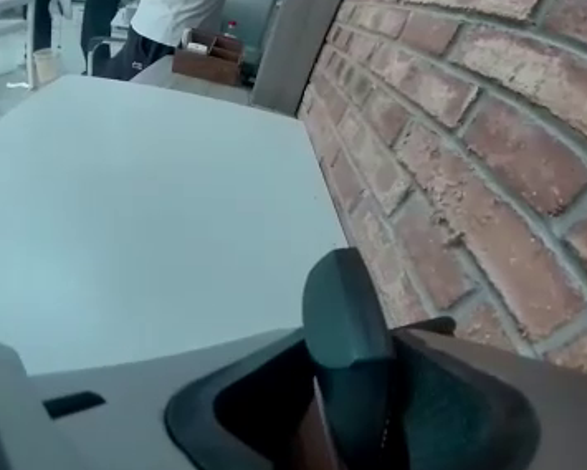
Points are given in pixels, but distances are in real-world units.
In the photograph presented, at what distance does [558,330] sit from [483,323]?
5.7 centimetres

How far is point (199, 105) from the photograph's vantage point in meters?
0.519

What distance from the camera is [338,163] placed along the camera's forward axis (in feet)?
1.347

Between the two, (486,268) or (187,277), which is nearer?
(486,268)

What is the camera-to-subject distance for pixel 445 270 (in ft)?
0.626

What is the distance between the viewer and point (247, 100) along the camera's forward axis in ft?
2.194

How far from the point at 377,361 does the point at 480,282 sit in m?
0.147

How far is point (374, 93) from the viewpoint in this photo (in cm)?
31.5

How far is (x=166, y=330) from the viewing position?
0.217m

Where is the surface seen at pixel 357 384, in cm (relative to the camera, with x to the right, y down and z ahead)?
(1.9, 4.8, 7.3)

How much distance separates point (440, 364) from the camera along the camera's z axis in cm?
6.3

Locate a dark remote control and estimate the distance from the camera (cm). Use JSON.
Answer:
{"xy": [344, 325], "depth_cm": 7.8}

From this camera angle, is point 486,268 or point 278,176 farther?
point 278,176

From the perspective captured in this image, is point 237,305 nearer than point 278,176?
Yes

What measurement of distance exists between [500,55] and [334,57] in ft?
1.414

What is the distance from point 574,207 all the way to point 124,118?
2.011 ft

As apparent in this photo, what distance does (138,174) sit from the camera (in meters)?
0.333

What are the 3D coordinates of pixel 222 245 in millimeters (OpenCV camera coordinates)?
(-83, 13, 297)
